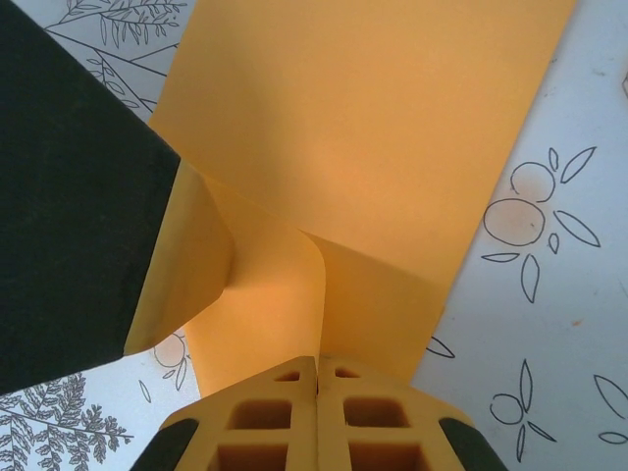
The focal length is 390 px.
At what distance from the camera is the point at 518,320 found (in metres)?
0.09

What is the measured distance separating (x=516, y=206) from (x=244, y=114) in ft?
0.24

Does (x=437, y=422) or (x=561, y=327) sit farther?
(x=561, y=327)

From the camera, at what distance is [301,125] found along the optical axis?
103mm

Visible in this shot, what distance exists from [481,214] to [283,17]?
0.250ft

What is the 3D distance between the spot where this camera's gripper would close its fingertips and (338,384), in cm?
1.8

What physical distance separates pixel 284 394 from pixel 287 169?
5.7cm

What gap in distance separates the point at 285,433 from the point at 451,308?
0.161 ft

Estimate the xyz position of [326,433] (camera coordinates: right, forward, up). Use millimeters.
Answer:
(2, 60, -31)

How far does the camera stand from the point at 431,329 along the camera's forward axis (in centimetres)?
9.0

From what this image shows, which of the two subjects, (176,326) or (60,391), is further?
(60,391)

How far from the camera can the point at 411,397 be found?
7.0 centimetres

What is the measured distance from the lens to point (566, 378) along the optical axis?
0.270ft

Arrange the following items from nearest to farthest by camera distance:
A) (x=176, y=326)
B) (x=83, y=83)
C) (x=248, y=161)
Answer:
1. (x=83, y=83)
2. (x=176, y=326)
3. (x=248, y=161)

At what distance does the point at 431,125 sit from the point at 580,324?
56 mm

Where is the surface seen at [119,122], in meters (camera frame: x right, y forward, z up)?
(-0.031, 0.060, 0.018)

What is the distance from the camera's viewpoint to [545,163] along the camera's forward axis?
88 mm

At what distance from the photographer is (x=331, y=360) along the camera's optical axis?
0.286 feet

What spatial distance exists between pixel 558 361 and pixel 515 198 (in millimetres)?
37

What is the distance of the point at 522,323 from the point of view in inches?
3.37

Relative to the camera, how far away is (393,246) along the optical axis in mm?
94

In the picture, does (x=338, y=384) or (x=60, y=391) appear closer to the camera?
(x=338, y=384)

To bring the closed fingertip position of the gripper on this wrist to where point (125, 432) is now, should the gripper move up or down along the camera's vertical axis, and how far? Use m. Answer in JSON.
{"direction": "down", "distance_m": 0.022}

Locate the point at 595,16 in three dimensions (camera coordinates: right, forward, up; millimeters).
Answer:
(64, 88, 50)

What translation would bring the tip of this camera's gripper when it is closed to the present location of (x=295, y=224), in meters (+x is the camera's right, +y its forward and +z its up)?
(-0.006, 0.007, 0.037)

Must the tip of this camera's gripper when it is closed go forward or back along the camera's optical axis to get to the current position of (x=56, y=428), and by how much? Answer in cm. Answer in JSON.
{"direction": "forward", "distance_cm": 2.2}

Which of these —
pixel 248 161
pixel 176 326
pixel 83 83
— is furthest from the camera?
pixel 248 161
